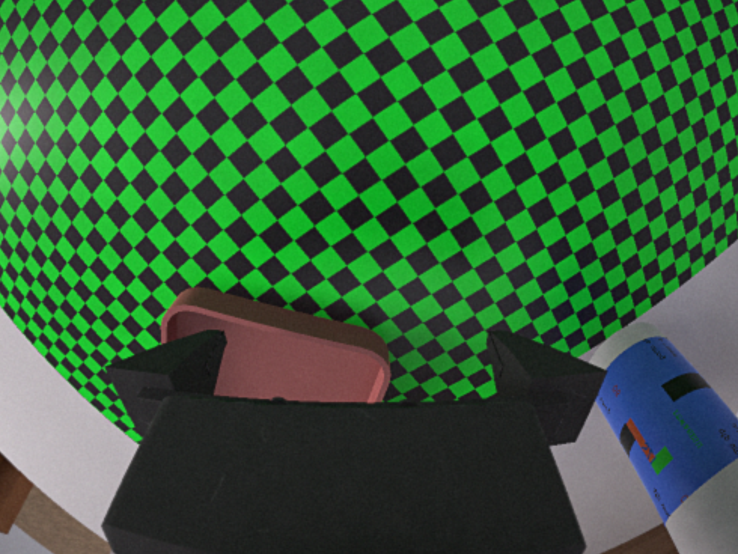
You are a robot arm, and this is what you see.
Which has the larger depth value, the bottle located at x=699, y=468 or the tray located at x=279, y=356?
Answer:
the tray
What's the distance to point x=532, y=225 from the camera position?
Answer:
161 millimeters
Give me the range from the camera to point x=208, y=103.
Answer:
136 millimeters
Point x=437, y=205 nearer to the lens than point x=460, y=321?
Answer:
yes
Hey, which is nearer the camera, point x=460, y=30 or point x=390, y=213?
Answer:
point x=460, y=30
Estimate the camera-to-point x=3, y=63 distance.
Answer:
115 millimeters
